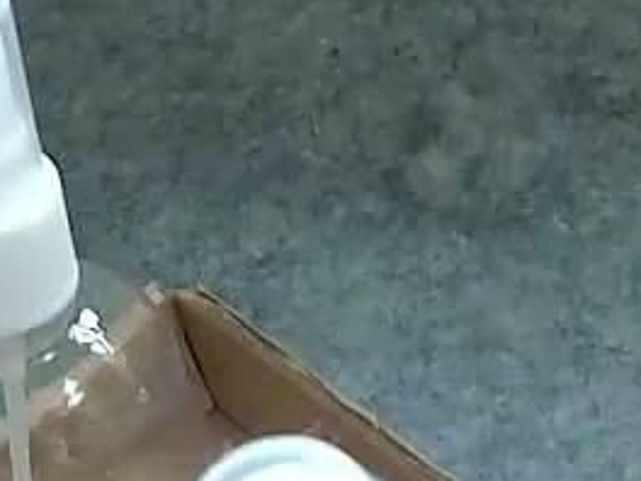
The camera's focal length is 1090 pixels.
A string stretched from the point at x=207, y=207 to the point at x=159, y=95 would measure 4.9 centimeters.
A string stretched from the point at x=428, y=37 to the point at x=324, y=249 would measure 8.4 centimeters.
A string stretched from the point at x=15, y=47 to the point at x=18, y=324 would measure 3.6 centimeters.
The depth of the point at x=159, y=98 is 33.3 centimeters.
